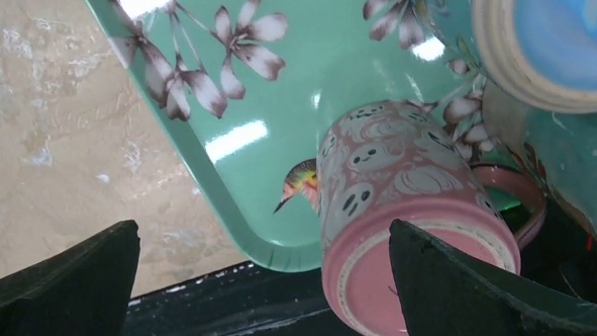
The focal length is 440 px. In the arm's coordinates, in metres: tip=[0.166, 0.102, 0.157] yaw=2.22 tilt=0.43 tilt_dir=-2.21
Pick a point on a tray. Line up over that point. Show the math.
Tray: pixel (263, 27)
Where the gripper would land: (292, 128)
Offset right in the image ≈ -0.018 m
Offset up in the image ≈ 0.063 m
Image right, in the arm's axes = (cos(yaw), sin(yaw)) = (cos(2.22), sin(2.22)) = (-0.605, 0.797)
Image up, in the arm's axes = (-sin(yaw), cos(yaw)) = (-0.797, -0.605)
Move = offset right × image right + offset up × image up = -0.018 × (-0.605, 0.797) + 0.063 × (-0.797, -0.605) = (-0.039, -0.052) m
New position = tip + move = (0.166, 0.102) + (-0.039, -0.052) = (0.127, 0.050) m
Length of the move = √((-0.039)² + (-0.052)²) = 0.065 m
Already lined up (within 0.02 m)? 0.065 ≥ 0.02, so no
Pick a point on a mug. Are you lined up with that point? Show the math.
Mug: pixel (396, 174)
Where the gripper would land: (292, 128)
Offset right in the image ≈ 0.052 m
Offset up in the image ≈ 0.008 m (measured parallel to the ground, though from here the point appears below the landing spot)
Image right, in the arm's axes = (cos(yaw), sin(yaw)) = (cos(2.22), sin(2.22)) = (-0.605, 0.797)
Image up, in the arm's axes = (-sin(yaw), cos(yaw)) = (-0.797, -0.605)
Move = offset right × image right + offset up × image up = 0.052 × (-0.605, 0.797) + 0.008 × (-0.797, -0.605) = (-0.038, 0.037) m
New position = tip + move = (0.166, 0.102) + (-0.038, 0.037) = (0.128, 0.139) m
Length of the move = √((-0.038)² + 0.037²) = 0.053 m
Lined up (within 0.02 m)? 0.053 ≥ 0.02, so no
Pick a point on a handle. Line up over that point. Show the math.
Handle: pixel (500, 177)
Where the gripper would land: (292, 128)
Offset right in the image ≈ 0.129 m
Offset up in the image ≈ -0.020 m
Image right, in the arm's axes = (cos(yaw), sin(yaw)) = (cos(2.22), sin(2.22)) = (-0.605, 0.797)
Image up, in the arm's axes = (-sin(yaw), cos(yaw)) = (-0.797, -0.605)
Move = offset right × image right + offset up × image up = 0.129 × (-0.605, 0.797) + (-0.020) × (-0.797, -0.605) = (-0.062, 0.115) m
New position = tip + move = (0.166, 0.102) + (-0.062, 0.115) = (0.104, 0.217) m
Length of the move = √((-0.062)² + 0.115²) = 0.131 m
Already lined up (within 0.02 m)? 0.131 ≥ 0.02, so no
